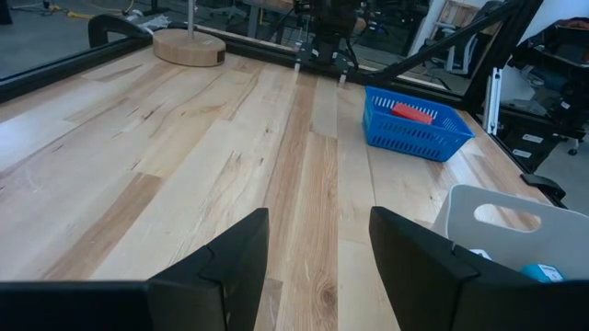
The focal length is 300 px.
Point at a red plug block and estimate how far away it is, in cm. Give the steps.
Location: (403, 110)
Opposite edges: (393, 108), (433, 120)
Size in the image = √((433 - 393)² + (120 - 108)²) = 42 px
True size ≈ 6.8 cm
Depth = focal length · true size / size in the image = 300 · 6.8 / 42 = 48.6 cm
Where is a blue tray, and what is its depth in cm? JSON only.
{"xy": [433, 142], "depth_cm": 44.2}
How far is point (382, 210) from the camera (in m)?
0.103
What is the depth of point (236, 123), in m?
0.426
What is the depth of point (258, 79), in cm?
59.1
